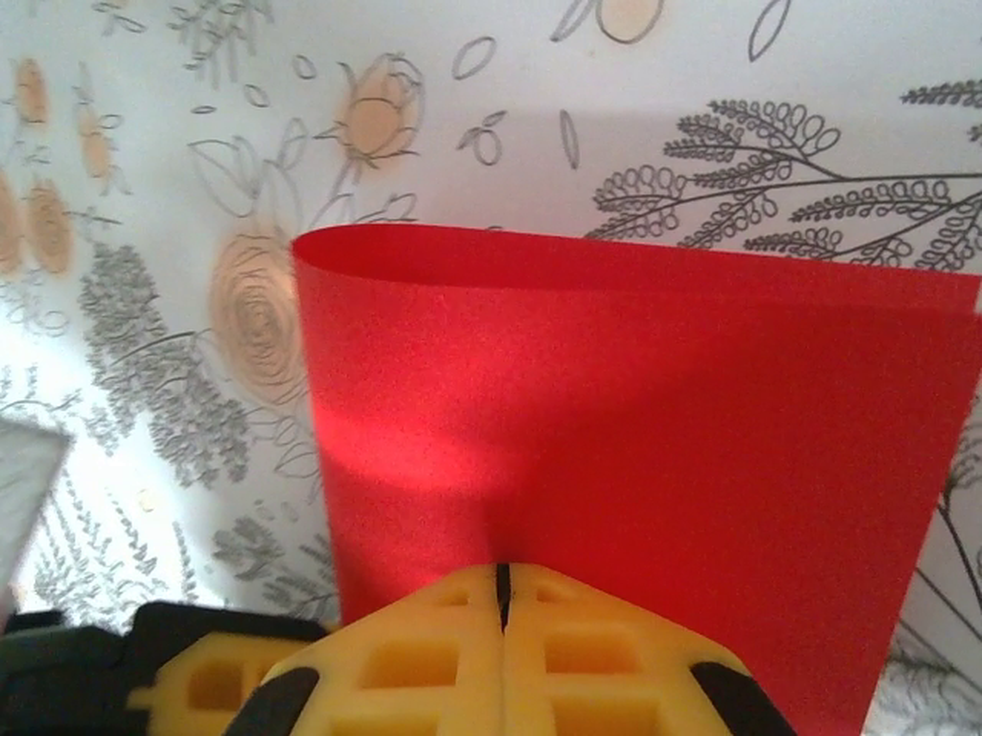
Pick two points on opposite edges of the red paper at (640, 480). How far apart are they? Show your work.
True span ~ 9.0 cm
Opposite edges: (321, 450), (930, 509)
Apparent span = sqrt((930 - 321)**2 + (509 - 450)**2) = 612 px
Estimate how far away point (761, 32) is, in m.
0.073
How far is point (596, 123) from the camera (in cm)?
8.6
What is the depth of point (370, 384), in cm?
9.4
